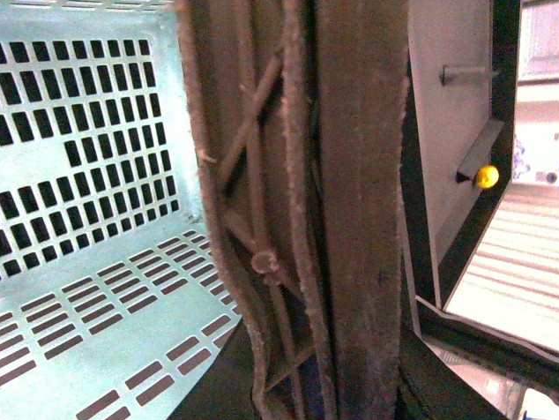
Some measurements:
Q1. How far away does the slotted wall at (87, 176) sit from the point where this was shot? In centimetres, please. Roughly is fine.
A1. 31 cm

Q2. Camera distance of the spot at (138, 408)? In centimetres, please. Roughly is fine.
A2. 22 cm

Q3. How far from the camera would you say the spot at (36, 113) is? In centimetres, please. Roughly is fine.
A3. 27 cm

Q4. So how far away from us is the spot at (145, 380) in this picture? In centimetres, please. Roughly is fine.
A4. 23 cm

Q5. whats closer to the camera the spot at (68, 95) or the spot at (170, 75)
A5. the spot at (68, 95)

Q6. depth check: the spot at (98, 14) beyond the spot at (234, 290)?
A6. yes

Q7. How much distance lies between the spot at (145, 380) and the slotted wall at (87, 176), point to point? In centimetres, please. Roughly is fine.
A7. 18 cm

